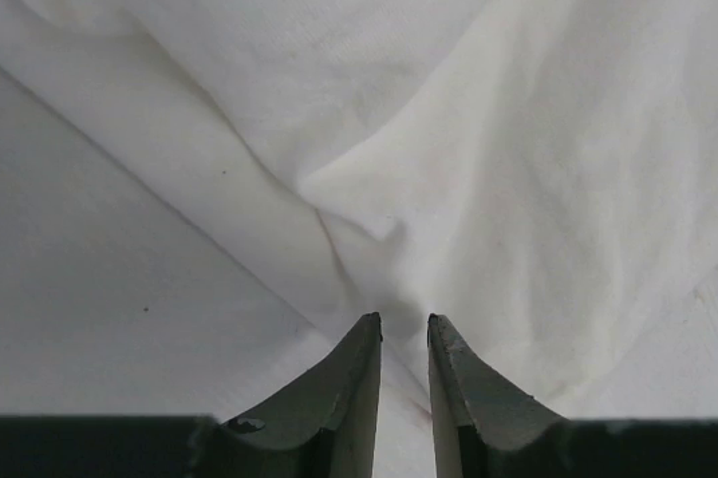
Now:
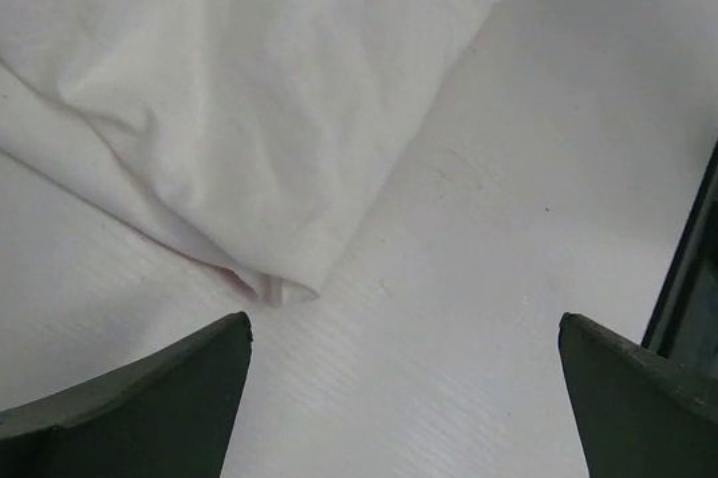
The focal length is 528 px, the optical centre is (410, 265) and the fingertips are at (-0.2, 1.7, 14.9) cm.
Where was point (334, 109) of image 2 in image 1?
[635, 244]
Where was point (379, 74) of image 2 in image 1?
[705, 195]
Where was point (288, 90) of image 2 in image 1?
[586, 213]
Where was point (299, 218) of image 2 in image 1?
[545, 392]
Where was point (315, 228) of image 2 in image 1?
[558, 404]
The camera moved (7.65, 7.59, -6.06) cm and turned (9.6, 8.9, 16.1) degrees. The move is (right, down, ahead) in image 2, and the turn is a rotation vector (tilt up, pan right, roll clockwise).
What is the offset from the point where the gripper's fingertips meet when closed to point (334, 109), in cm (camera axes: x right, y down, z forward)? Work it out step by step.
Same point in image 1: (635, 244)
Lens distortion: small
Without the rotation = (635, 244) rotated by (-9.6, -8.9, -16.1) degrees = (542, 283)
Disparity in x = 542 - 334 = 208 px
Pixels from centre = 542 - 410 = 132 px
Depth = (focal length * move right - pixels from centre * move ahead) / disparity = (528 * 7.65 - 132 * (-6.06)) / 208 = (4039.2 - (-799.92)) / 208 = 4839.12 / 208 = 23.3 cm
Right of the camera = (x - centre x) * depth / focal length = (334 - 410) * 23.3 / 528 = -3.4 cm
Down from the camera = (y - centre y) * depth / focal length = (109 - 265) * 23.3 / 528 = -6.9 cm
Offset = (right, down, depth) - fingertips = (-3.4, -6.9, 23.3) - (-0.2, 1.7, 14.9) = (-3.2, -8.6, 8.4) cm
If I closed now, would that point be between the fingertips? no
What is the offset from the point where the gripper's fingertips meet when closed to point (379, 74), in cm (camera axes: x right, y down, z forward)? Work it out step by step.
Same point in image 1: (705, 195)
Lens distortion: small
Without the rotation = (705, 195) rotated by (-9.6, -8.9, -16.1) degrees = (586, 223)
Disparity in x = 586 - 379 = 207 px
Pixels from centre = 586 - 410 = 176 px
Depth = (focal length * move right - pixels from centre * move ahead) / disparity = (528 * 7.65 - 176 * (-6.06)) / 207 = (4039.2 - (-1066.56)) / 207 = 5105.76 / 207 = 24.7 cm
Right of the camera = (x - centre x) * depth / focal length = (379 - 410) * 24.7 / 528 = -1.5 cm
Down from the camera = (y - centre y) * depth / focal length = (74 - 265) * 24.7 / 528 = -8.9 cm
Offset = (right, down, depth) - fingertips = (-1.5, -8.9, 24.7) - (-0.2, 1.7, 14.9) = (-1.3, -10.6, 9.8) cm
If I closed now, would that point be between the fingertips? no
